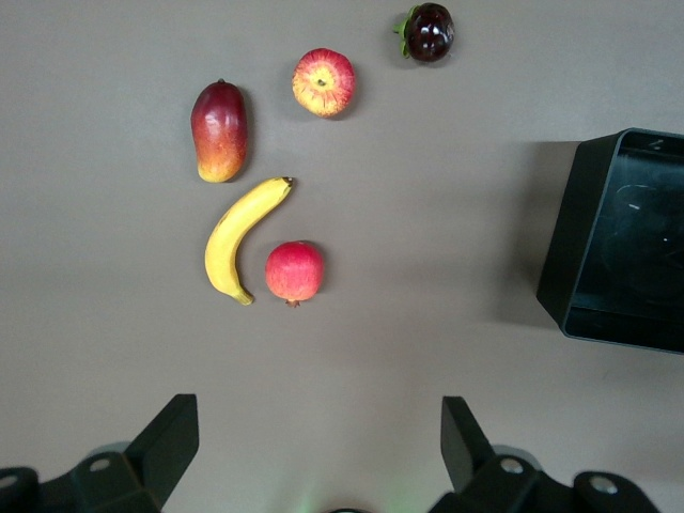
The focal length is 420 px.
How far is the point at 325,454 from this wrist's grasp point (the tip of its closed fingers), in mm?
564

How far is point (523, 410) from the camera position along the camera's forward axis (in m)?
0.632

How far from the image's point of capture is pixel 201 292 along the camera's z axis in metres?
0.608

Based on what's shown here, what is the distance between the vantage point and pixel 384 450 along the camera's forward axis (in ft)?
2.168

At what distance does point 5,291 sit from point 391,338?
58.5cm

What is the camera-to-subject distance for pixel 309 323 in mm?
612

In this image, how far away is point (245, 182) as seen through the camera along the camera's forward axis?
22.20 inches

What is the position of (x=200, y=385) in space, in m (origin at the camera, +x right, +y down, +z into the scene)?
(-0.227, 0.195, 0.647)

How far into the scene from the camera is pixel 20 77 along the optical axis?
1.777 ft

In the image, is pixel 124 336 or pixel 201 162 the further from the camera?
pixel 124 336

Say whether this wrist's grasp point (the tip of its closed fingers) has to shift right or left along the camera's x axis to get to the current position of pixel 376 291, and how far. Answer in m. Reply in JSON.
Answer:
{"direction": "right", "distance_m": 0.055}

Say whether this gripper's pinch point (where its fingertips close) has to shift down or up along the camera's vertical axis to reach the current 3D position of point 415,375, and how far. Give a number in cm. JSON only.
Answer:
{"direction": "down", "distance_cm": 11.1}

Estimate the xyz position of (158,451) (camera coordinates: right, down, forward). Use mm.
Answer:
(-54, 55, 119)

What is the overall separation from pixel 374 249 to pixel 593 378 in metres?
0.384

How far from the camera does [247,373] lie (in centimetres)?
63.8

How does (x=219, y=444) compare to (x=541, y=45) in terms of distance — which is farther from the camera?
(x=219, y=444)

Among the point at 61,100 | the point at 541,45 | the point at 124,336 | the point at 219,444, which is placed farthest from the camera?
the point at 219,444

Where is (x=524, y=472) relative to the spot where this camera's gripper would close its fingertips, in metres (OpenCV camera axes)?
(0.055, -0.010, -0.063)

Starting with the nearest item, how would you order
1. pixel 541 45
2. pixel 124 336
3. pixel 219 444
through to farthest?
1. pixel 541 45
2. pixel 124 336
3. pixel 219 444

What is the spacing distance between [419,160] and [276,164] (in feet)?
0.626

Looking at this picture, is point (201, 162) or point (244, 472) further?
point (244, 472)

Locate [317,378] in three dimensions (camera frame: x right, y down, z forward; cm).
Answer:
(-4.2, 18.0, 63.4)

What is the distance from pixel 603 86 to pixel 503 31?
0.143m

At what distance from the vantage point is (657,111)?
51.8 centimetres

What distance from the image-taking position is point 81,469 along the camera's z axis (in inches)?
4.06

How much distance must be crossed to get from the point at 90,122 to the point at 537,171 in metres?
0.600

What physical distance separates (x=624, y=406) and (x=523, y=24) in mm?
564
